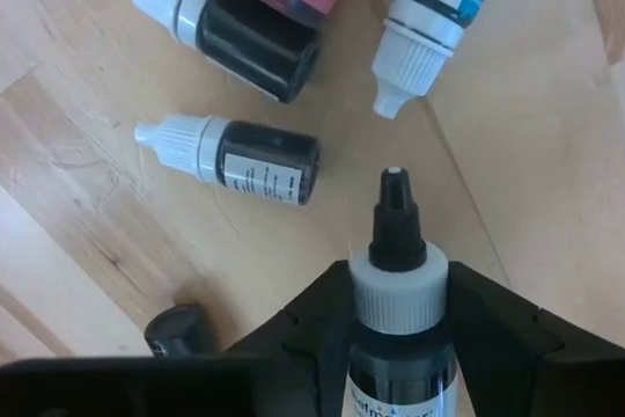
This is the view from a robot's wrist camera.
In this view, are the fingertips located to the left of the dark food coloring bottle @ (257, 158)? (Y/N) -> N.
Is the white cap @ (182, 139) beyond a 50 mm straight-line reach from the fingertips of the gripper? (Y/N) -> Y.
